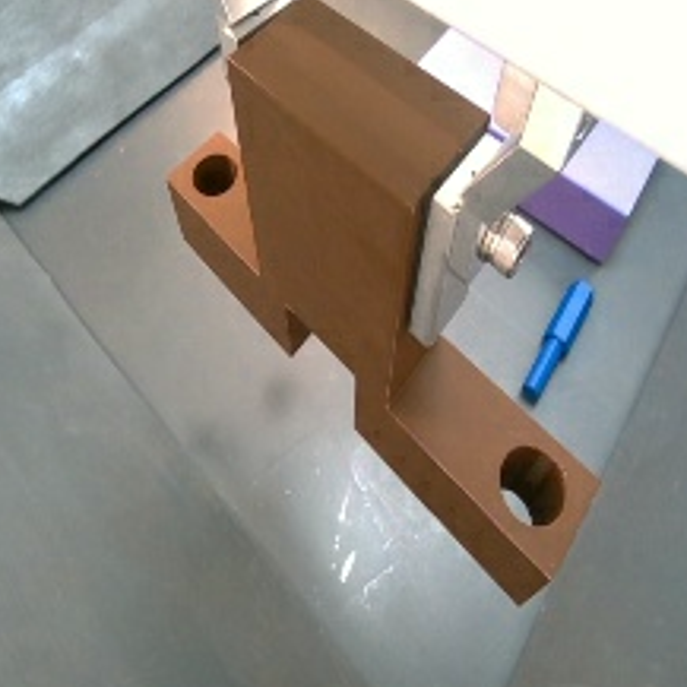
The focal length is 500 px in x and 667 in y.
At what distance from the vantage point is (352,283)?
131mm

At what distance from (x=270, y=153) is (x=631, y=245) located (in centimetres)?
47.1

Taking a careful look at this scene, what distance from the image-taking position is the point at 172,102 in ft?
1.84

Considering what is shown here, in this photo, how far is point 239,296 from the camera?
0.20 m

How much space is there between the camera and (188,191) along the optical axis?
19.3 cm

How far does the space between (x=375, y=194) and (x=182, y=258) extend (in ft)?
1.32

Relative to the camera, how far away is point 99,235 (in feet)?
1.58

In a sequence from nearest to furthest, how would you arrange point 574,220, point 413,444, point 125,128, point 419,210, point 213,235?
point 419,210 → point 413,444 → point 213,235 → point 574,220 → point 125,128

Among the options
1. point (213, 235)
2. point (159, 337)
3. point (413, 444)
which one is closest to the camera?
point (413, 444)

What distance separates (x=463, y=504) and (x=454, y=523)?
0.54 inches

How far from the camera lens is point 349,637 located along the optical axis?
34.5cm

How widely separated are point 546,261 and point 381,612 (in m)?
0.29

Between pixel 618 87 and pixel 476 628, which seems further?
pixel 476 628

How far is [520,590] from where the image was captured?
0.504 ft

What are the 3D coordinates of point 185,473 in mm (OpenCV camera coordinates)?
(-120, 73, 369)

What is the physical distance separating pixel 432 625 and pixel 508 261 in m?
0.29

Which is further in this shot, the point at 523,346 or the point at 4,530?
the point at 523,346

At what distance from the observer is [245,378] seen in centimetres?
42.3

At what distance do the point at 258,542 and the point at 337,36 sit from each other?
30.3 centimetres

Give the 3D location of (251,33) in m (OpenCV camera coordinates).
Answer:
(-0.025, -0.062, 0.129)

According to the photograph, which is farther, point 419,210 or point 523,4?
point 419,210

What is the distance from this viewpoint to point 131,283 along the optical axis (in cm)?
45.9

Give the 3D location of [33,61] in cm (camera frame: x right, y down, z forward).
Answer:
(-32.3, -22.0, 49.0)
